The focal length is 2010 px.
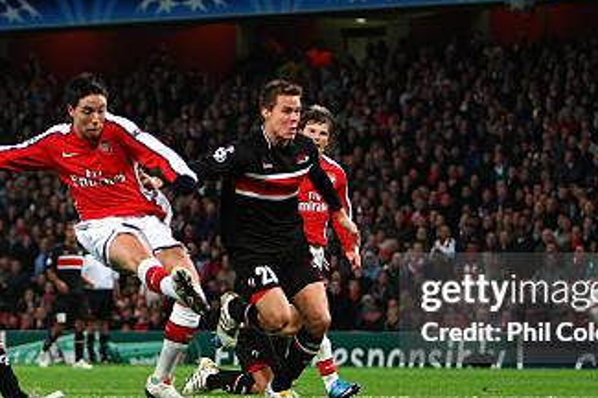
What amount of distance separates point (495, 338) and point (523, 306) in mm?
620

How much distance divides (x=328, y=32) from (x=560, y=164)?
12.5 meters

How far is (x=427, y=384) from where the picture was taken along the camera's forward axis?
23.1 m

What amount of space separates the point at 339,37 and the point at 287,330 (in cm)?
3137

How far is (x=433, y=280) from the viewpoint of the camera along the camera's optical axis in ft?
101

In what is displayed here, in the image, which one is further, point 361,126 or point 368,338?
point 361,126

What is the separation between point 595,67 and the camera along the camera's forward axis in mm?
37265

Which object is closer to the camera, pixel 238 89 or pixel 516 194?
pixel 516 194

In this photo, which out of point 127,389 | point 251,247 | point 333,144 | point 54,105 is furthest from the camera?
point 54,105

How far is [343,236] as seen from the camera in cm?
1805

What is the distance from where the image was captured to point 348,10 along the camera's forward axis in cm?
4038

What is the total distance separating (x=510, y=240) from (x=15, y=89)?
17.9 meters

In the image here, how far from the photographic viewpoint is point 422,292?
101ft

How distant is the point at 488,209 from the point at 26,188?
11282mm

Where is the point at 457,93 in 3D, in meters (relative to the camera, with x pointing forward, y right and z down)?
(38.67, 3.04, -2.03)

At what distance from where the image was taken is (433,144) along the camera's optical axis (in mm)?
37213

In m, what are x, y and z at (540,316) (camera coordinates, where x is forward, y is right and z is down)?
(29.72, 3.56, 1.72)

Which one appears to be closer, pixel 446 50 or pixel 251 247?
pixel 251 247

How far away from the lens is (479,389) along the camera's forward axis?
21221 mm

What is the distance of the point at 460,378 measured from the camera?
2518cm

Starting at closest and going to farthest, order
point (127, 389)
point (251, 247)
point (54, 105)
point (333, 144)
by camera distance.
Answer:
point (251, 247) < point (127, 389) < point (333, 144) < point (54, 105)

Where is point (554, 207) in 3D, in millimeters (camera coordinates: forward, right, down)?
(32785, 4167, 135)

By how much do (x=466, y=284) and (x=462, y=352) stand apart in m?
1.02
